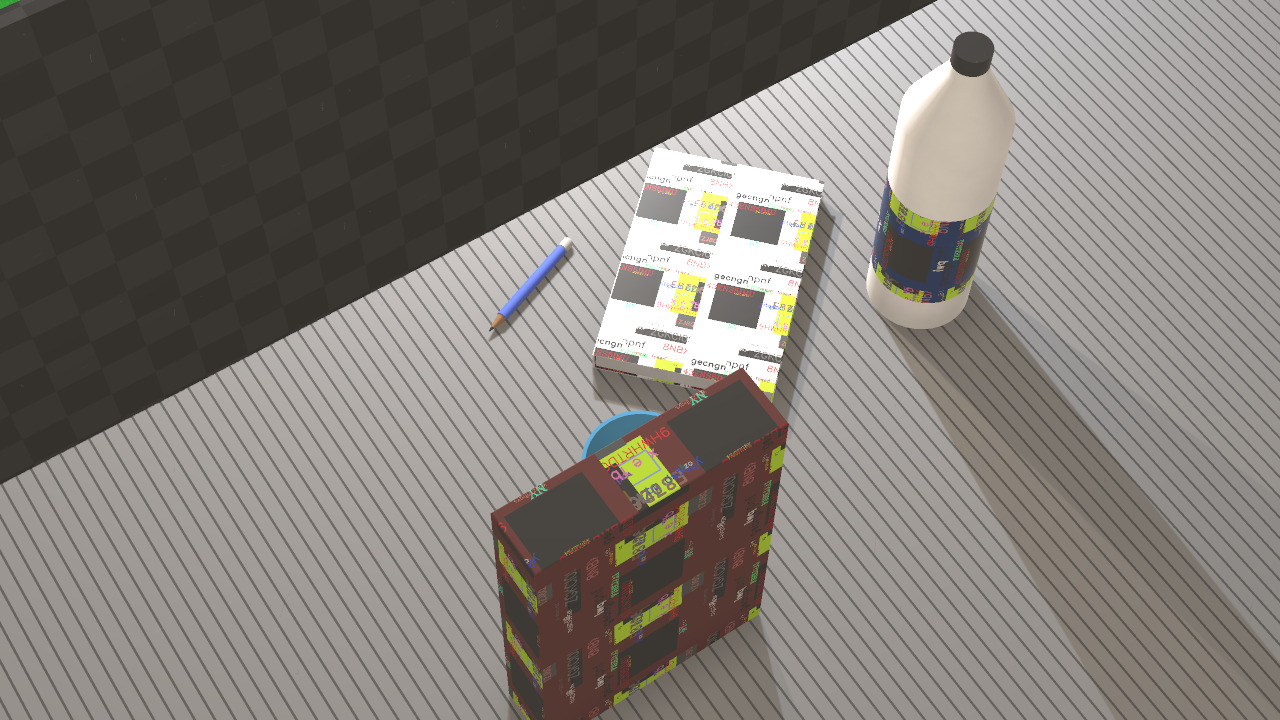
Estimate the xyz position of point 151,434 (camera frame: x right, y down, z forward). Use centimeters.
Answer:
(-39.8, 6.1, 164.2)

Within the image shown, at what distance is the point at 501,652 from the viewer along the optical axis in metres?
1.545

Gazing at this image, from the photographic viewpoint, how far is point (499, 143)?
2.211 meters

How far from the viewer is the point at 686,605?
1454mm

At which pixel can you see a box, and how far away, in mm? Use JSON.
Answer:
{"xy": [639, 552], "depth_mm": 1327}

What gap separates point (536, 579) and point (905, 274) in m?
0.523

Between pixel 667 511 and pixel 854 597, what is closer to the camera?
pixel 667 511

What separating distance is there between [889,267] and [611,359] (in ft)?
0.792

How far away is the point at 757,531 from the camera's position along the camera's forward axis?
56.23 inches

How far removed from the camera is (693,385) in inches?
65.80

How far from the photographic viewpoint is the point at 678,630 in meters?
1.484

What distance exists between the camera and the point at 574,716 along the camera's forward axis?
148.9 cm

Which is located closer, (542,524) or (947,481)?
(542,524)

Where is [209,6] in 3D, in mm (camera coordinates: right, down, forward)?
(-383, -315, 1793)

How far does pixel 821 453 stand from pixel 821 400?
0.050 m

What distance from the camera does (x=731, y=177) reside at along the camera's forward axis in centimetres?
176.4

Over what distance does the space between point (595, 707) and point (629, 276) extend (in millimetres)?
389

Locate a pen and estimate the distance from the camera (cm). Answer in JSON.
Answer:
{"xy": [532, 282], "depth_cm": 171.6}

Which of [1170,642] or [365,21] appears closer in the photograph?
[1170,642]
